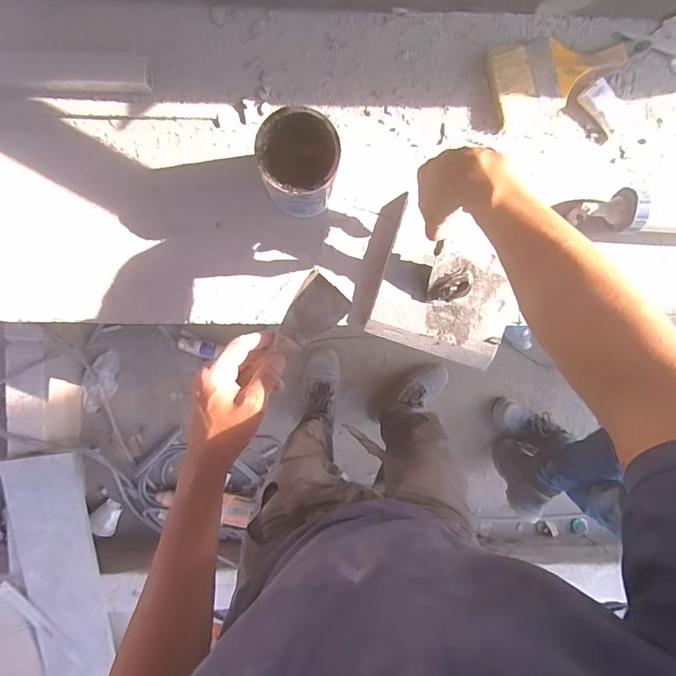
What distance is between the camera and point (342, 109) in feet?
1.98

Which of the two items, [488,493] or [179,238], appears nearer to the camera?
[179,238]

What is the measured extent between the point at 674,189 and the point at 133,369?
1.47m

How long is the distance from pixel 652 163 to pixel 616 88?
124 mm

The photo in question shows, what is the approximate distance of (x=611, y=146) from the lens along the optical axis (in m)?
0.62

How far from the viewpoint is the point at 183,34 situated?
595 millimetres

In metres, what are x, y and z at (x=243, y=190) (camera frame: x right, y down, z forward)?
(-0.138, -0.217, 0.602)

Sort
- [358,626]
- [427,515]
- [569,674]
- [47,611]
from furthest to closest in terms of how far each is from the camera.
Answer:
[47,611] > [427,515] > [358,626] > [569,674]

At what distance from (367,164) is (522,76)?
24.7 cm

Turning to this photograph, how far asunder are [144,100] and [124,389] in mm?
1065

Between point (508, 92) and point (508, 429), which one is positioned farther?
point (508, 429)

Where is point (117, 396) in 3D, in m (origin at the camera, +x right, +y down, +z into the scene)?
(-0.752, 0.200, 1.400)

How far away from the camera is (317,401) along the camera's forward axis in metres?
1.24

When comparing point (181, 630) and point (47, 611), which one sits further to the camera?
point (47, 611)

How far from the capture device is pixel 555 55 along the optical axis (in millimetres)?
581

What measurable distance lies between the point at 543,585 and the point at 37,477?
137.2 centimetres

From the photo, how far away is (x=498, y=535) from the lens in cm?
145.1

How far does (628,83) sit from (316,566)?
77.0 cm

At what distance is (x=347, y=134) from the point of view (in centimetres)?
60.4

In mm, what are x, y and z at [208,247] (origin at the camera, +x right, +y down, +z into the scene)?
(-192, -134, 608)

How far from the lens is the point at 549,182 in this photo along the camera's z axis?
631mm

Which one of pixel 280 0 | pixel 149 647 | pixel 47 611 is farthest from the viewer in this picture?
pixel 47 611

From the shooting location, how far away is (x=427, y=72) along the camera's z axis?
59.9 centimetres
